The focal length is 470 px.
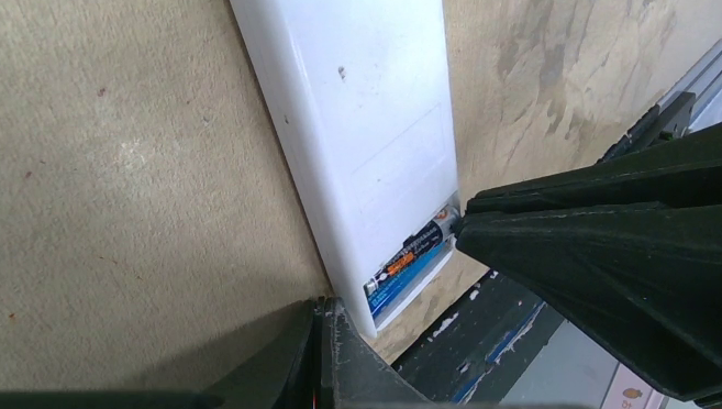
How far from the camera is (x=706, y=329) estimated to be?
125 millimetres

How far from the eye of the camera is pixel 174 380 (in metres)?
0.118

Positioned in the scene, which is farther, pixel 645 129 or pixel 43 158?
pixel 645 129

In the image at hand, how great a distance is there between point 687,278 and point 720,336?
0.019 meters

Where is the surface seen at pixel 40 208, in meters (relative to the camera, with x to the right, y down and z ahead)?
(-0.059, 0.001, 0.085)

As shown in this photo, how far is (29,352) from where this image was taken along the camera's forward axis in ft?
0.297

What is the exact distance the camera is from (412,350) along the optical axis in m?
0.210

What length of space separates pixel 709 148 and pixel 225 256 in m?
0.126

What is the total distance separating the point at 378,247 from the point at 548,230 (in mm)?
48

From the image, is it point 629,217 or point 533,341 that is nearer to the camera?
point 629,217

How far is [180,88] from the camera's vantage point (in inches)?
3.87

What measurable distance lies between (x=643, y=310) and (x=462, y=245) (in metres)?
0.055

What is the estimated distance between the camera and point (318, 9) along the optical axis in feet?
0.320

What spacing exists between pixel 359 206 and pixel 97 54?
69 mm

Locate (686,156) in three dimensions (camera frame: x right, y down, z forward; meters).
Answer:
(0.084, -0.012, 0.124)

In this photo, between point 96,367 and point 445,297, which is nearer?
point 96,367

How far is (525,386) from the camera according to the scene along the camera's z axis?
33.4 centimetres

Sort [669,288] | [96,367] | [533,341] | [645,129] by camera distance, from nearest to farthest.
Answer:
[96,367] < [669,288] < [533,341] < [645,129]

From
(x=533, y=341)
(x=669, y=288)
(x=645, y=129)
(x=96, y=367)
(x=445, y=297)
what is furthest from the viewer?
(x=645, y=129)

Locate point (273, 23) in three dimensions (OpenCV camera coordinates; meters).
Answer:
(-0.017, -0.035, 0.093)

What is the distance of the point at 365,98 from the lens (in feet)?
0.377

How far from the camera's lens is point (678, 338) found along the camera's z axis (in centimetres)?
13.9

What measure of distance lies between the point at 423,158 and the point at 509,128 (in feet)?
0.292
